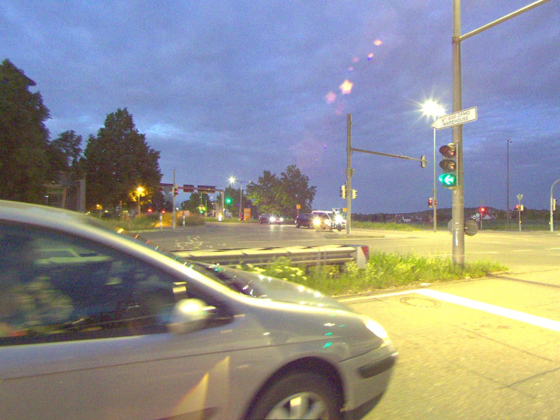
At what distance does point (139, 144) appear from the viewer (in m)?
40.2

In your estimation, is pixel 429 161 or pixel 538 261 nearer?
pixel 538 261

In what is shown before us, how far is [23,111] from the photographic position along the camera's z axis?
26.2 metres

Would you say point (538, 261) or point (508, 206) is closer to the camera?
point (538, 261)

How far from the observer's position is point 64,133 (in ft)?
103

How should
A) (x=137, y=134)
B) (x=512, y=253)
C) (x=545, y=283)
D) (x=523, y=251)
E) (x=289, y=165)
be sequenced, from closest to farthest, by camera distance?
(x=545, y=283) < (x=512, y=253) < (x=523, y=251) < (x=137, y=134) < (x=289, y=165)

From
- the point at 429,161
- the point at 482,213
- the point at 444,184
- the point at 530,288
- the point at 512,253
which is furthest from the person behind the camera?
the point at 482,213

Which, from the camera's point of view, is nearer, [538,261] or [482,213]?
[538,261]

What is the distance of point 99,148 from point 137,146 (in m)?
3.96

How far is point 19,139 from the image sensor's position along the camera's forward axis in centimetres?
2602

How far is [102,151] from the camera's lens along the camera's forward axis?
3930 cm

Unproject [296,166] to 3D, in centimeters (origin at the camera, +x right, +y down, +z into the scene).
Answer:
(346, -881, 7193)

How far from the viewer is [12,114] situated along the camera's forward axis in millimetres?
26487

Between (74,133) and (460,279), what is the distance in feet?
109

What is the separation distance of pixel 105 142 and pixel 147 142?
4876 mm

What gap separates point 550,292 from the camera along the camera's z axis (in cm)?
679

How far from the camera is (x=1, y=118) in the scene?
82.4 feet

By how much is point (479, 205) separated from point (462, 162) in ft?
170

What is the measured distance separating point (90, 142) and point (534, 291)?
145ft

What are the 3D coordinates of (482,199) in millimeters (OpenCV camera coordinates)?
(28213, -1389, 46782)

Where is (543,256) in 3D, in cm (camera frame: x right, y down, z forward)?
(1067, 180, 1354)

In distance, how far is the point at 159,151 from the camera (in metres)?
45.2

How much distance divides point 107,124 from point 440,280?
4302cm
